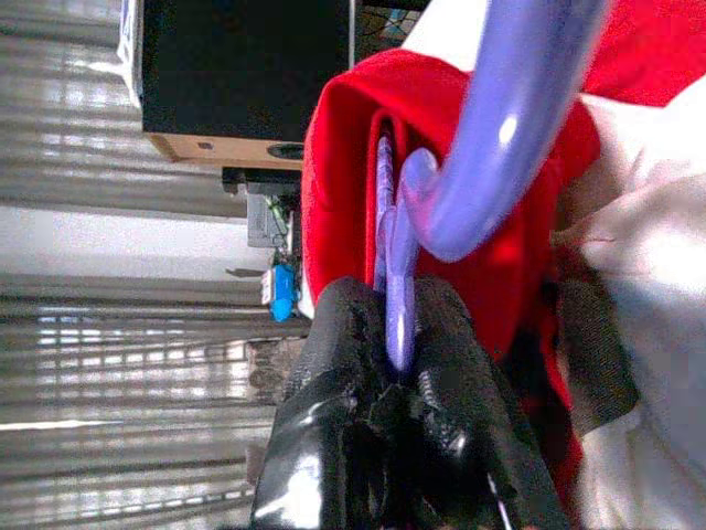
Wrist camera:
The scene depth at pixel (x=552, y=330) is 158 mm.
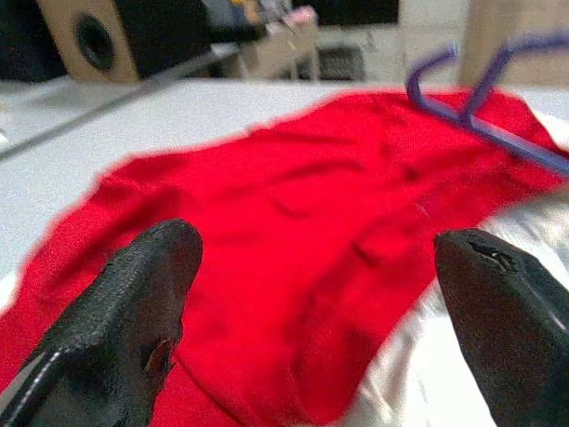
The scene depth at pixel (x=269, y=206) is 211 mm.
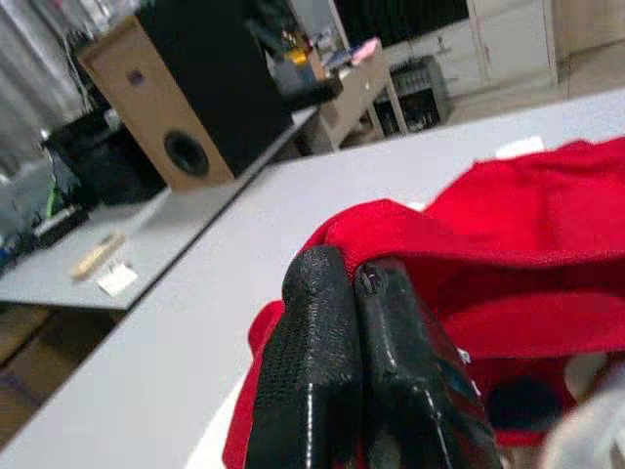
The scene depth at pixel (x=44, y=221) is 1125 mm.
